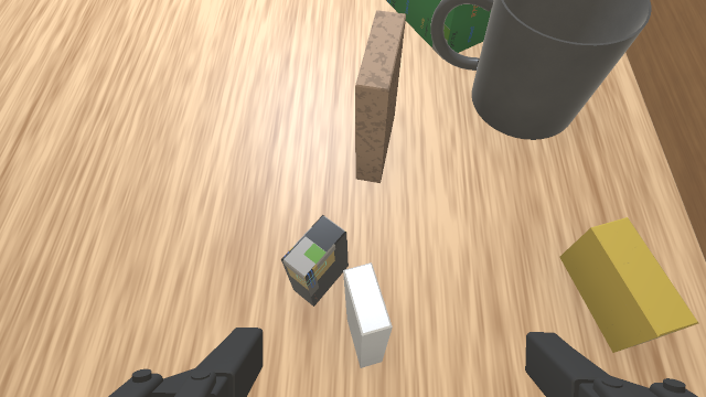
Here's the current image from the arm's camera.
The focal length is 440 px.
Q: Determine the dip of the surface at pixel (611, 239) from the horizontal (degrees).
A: 0
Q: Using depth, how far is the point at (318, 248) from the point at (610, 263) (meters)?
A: 0.164
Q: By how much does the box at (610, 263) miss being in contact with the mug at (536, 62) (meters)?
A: 0.091
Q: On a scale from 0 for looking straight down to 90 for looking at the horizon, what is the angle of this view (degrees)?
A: 29
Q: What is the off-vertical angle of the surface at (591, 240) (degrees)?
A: 1
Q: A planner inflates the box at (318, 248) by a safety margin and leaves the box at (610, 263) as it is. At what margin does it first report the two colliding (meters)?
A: 0.142
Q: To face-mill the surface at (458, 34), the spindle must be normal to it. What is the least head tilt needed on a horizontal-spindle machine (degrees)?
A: 0
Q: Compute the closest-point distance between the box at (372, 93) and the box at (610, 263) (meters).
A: 0.132
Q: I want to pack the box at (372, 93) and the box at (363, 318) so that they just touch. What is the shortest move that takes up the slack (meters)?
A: 0.097
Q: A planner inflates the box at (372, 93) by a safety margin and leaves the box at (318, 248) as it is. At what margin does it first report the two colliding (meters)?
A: 0.060
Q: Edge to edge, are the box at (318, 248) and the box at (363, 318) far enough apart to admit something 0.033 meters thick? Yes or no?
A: No
